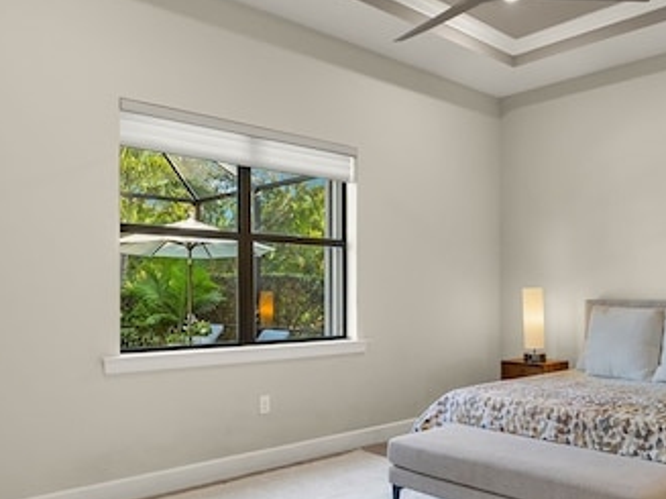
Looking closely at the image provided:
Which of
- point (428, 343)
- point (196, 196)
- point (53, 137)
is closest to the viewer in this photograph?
point (53, 137)

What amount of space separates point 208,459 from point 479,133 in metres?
3.58

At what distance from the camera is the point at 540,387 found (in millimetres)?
3567

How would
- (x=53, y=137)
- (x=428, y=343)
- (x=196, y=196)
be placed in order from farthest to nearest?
(x=428, y=343) > (x=196, y=196) > (x=53, y=137)

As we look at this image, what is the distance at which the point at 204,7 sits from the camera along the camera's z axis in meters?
4.10

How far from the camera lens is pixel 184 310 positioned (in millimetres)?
4169

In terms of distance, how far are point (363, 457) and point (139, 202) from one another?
220 centimetres

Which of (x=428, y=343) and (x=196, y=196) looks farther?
(x=428, y=343)

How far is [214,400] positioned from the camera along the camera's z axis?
13.1ft

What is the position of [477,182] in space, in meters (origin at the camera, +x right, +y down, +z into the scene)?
(1.30, -0.59, 5.65)

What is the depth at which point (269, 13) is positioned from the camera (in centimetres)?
438

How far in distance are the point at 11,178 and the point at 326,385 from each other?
7.54ft

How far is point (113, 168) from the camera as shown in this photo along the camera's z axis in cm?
370

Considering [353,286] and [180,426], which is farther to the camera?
[353,286]

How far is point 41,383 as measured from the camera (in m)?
3.41

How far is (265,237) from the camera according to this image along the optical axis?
445cm

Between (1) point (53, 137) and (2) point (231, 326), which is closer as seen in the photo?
(1) point (53, 137)

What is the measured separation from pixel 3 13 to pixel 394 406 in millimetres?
3460

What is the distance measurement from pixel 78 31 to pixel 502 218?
3709 mm

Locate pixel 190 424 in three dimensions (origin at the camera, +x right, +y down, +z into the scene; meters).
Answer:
(-0.83, 1.05, 3.88)

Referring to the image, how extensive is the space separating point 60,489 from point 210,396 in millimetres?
928

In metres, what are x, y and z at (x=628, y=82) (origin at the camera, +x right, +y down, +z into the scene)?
(2.34, -1.32, 4.91)

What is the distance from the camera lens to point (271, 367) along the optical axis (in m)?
4.26
